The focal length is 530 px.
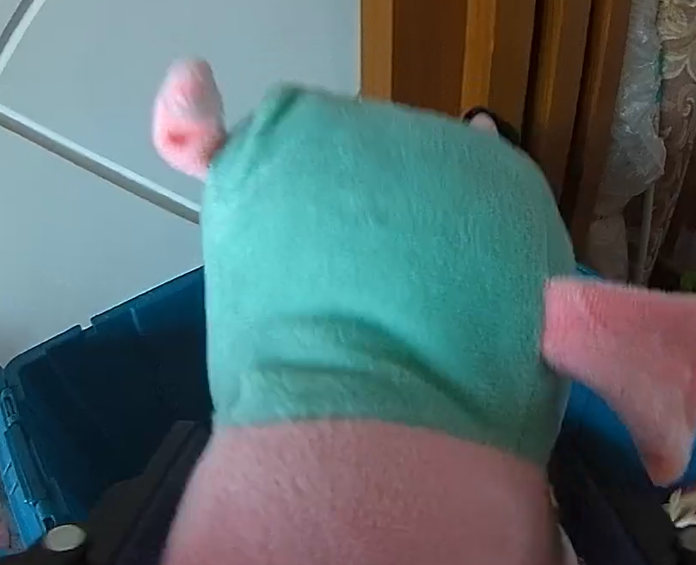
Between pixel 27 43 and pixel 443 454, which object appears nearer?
pixel 443 454

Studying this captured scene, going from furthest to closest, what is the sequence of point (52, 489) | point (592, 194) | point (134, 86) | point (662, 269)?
point (662, 269)
point (592, 194)
point (134, 86)
point (52, 489)

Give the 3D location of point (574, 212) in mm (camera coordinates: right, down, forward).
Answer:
(411, -129, 897)

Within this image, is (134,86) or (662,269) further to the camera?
(662,269)

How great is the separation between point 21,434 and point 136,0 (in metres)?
0.427

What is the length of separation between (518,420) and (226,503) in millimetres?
53

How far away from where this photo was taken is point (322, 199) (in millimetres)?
101

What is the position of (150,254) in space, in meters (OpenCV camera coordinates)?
(-0.244, -0.035, 0.619)

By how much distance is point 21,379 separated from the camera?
318mm

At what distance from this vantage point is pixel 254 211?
10.5 centimetres

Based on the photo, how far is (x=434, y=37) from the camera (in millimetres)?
569

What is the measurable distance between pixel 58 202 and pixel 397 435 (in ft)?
1.819

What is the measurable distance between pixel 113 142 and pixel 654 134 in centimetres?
89.4

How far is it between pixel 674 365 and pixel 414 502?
0.058 metres

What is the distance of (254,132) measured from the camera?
110mm

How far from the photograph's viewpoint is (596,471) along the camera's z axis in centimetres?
9.1

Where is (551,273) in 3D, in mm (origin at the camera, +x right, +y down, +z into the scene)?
(40, -2, 98)

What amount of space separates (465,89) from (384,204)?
602mm

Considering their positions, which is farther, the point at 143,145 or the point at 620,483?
the point at 143,145

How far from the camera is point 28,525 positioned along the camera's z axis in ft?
0.762

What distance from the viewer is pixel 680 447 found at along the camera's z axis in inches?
3.52

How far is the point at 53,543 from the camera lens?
7.2cm

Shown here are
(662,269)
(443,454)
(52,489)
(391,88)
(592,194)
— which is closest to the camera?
(443,454)
